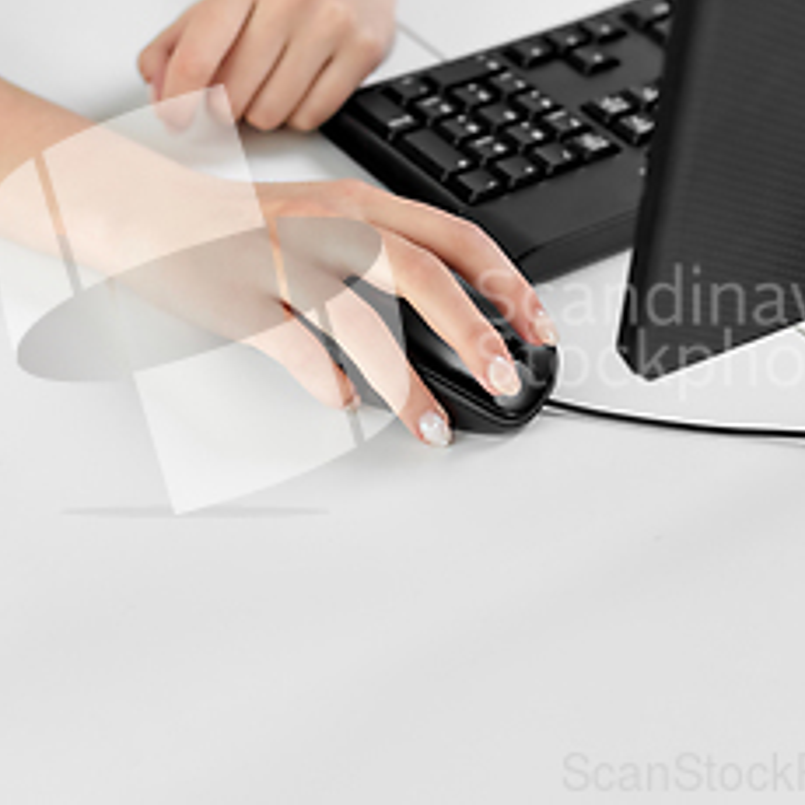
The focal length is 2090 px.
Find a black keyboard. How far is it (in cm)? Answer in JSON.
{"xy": [526, 134], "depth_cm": 100.7}
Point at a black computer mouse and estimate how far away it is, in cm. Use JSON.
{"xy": [456, 372], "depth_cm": 88.4}
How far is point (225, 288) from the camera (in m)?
0.940
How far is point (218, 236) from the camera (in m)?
0.957
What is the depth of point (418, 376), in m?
0.898
